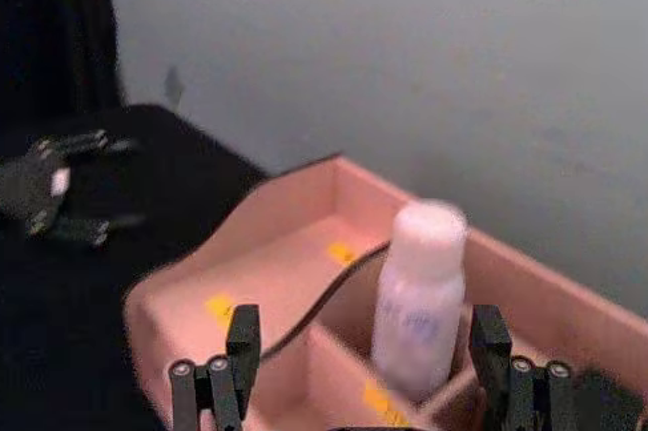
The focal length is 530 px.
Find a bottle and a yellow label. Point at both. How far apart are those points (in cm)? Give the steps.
Bottle: pixel (422, 285), depth: about 25.2 cm
Yellow label: pixel (375, 395), depth: about 26.8 cm
Offset in the image plane: about 6.5 cm
Depth offset = 26.8 - 25.2 = 1.6 cm
Distance = sqrt(offset in the image plane^2 + depth offset^2) = sqrt(6.5^2 + 1.6^2) = 6.7 cm
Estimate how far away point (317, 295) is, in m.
0.36
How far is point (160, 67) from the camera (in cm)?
87.0
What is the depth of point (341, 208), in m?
0.44
